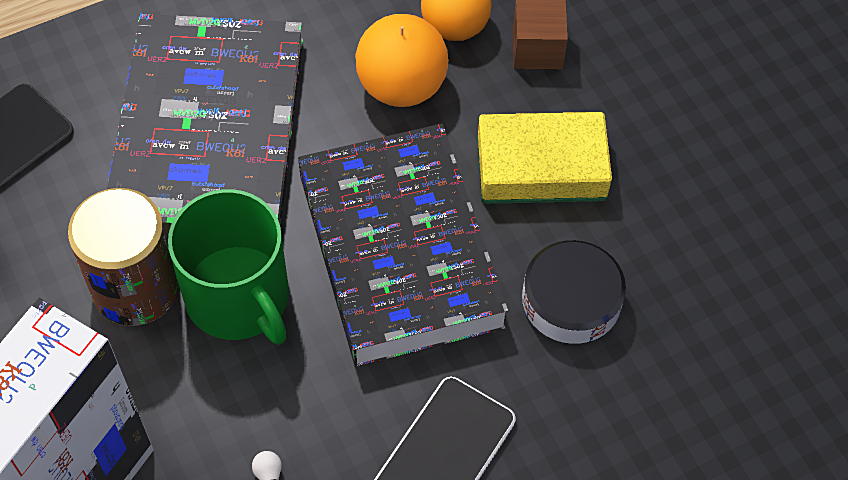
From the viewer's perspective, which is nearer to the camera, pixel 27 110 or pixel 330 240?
pixel 330 240

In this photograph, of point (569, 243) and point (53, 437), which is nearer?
point (53, 437)

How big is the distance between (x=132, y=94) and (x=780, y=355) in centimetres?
61.4

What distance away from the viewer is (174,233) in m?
1.155

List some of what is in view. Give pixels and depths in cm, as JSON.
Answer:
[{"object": "book", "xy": [207, 110], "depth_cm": 129.1}, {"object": "block", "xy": [539, 34], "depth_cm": 131.3}]

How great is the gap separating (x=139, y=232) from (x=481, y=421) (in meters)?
0.313

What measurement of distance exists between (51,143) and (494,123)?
1.305ft

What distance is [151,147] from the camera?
4.169ft

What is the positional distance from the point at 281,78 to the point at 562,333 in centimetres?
35.2

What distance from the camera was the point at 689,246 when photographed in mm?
1260

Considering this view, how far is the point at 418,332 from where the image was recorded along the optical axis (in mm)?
1177

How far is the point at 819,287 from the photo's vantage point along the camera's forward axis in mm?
1243

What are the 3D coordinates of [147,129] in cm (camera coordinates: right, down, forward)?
(-24.6, -9.8, 128.0)

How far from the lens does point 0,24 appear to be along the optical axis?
2307mm

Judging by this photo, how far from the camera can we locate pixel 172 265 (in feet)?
3.909

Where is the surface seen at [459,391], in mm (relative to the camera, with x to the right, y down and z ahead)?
(29, 124, 1181)

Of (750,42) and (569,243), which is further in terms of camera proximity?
(750,42)

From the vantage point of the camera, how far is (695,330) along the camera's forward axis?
4.004 feet
